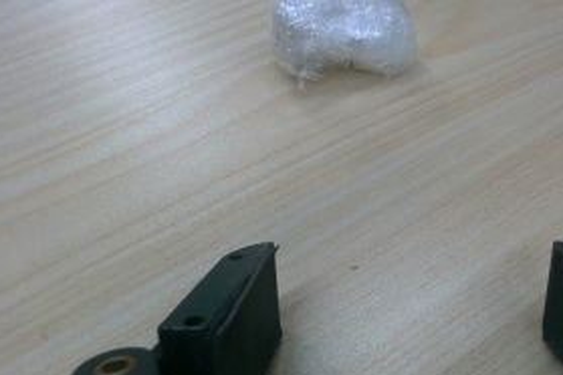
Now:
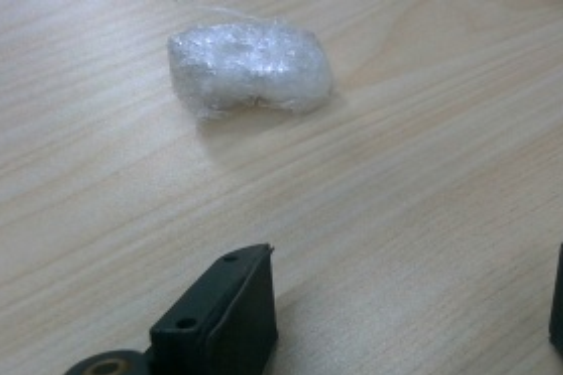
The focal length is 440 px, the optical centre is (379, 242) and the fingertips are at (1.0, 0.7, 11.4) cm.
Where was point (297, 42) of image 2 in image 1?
[392, 9]
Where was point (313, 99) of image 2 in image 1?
[403, 63]
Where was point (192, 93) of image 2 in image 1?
[295, 53]
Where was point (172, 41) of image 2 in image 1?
[277, 5]
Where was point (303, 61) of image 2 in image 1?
[396, 27]
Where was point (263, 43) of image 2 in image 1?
[360, 9]
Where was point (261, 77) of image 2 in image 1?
[358, 41]
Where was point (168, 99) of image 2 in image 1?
[266, 62]
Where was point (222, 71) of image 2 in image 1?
[324, 33]
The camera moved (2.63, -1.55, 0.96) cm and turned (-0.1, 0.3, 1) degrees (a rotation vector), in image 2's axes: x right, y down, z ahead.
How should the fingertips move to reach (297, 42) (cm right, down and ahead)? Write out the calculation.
Same point in image 1: (392, 9)
Lens distortion: small
Without the rotation = (392, 9) rotated by (0.1, -0.3, -1) degrees = (386, 8)
Parallax in x = 386 − 297 = 89 px
Pixels from centre = 386 − 379 = 7 px
Depth = (focal length × move right − pixels from centre × move ahead) ÷ parallax = (440 × 2.63 − 7 × 0.96) ÷ 89 = (1157.2 − 6.72) ÷ 89 = 1150.48 ÷ 89 = 12.9 cm
Right of the camera = (x − centre x) × depth ÷ focal length = (297 − 379) × 12.9 ÷ 440 = -2.4 cm
Down from the camera = (y − centre y) × depth ÷ focal length = (42 − 242) × 12.9 ÷ 440 = -5.9 cm
From the fingertips = (right, down, depth) − fingertips = (-2.4, -5.9, 12.9) − (1.0, 0.7, 11.4) = (-3.4, -6.6, 1.5) cm
Between the fingers? no
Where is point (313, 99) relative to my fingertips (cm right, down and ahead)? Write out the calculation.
Same point in image 1: (403, 63)
Lens distortion: small
Without the rotation = (403, 63) rotated by (0.1, -0.3, -1) degrees = (398, 62)
Parallax in x = 398 − 313 = 85 px
Pixels from centre = 398 − 379 = 19 px
Depth = (focal length × move right − pixels from centre × move ahead) ÷ parallax = (440 × 2.63 − 19 × 0.96) ÷ 85 = (1157.2 − 18.24) ÷ 85 = 1138.96 ÷ 85 = 13.4 cm
Right of the camera = (x − centre x) × depth ÷ focal length = (313 − 379) × 13.4 ÷ 440 = -2.0 cm
Down from the camera = (y − centre y) × depth ÷ focal length = (99 − 242) × 13.4 ÷ 440 = -4.4 cm
From the fingertips = (right, down, depth) − fingertips = (-2.0, -4.4, 13.4) − (1.0, 0.7, 11.4) = (-3.0, -5.1, 2.0) cm
Between the fingers? no
